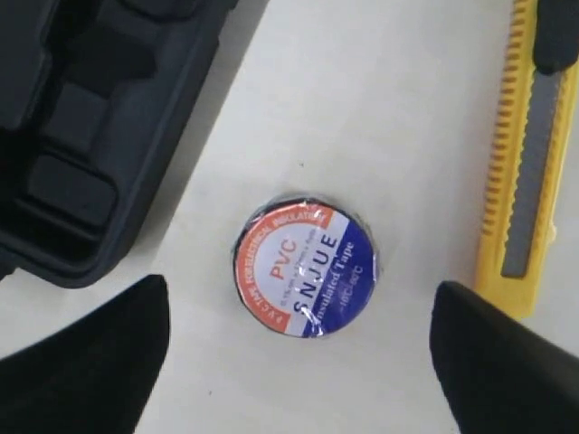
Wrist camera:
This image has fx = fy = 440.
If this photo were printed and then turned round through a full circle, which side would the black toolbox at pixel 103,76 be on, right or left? Left
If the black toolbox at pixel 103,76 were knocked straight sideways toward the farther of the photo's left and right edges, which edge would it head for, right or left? Right
